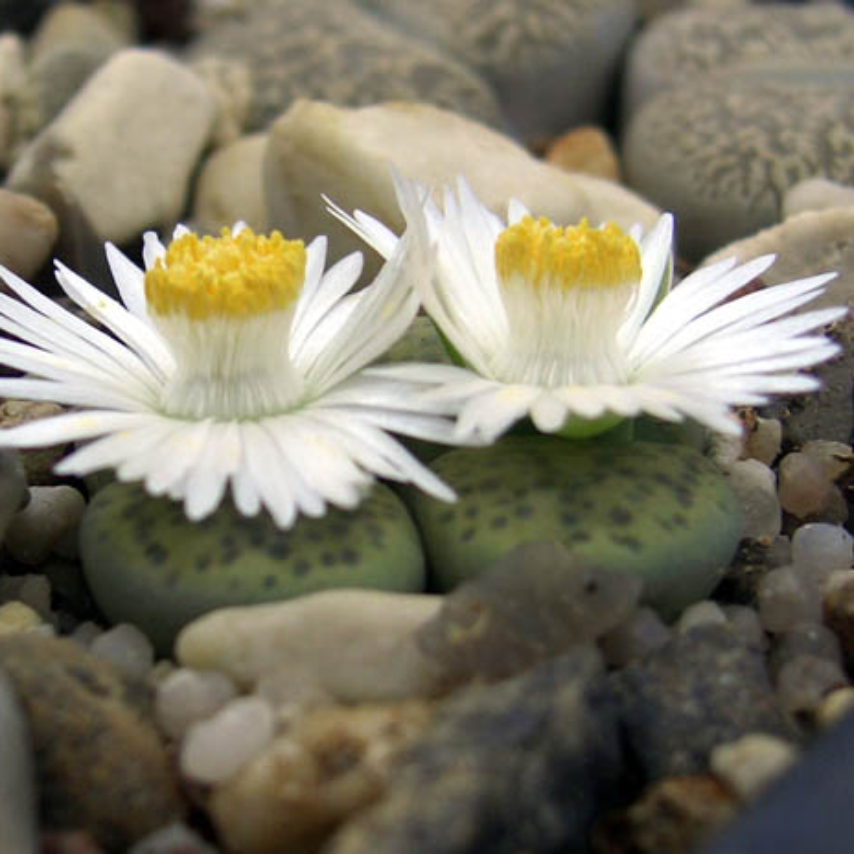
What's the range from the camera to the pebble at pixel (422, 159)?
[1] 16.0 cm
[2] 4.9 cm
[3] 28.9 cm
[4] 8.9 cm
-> 1
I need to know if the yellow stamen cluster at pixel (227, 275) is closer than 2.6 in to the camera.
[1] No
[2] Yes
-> 1
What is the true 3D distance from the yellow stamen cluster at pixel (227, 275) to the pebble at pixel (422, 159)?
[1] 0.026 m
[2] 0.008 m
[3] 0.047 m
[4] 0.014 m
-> 3
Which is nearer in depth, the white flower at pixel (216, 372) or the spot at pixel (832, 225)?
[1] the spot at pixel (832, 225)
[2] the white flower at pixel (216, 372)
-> 2
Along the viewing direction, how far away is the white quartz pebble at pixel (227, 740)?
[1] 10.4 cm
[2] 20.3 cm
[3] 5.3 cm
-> 1
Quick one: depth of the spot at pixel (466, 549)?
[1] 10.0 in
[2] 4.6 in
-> 2
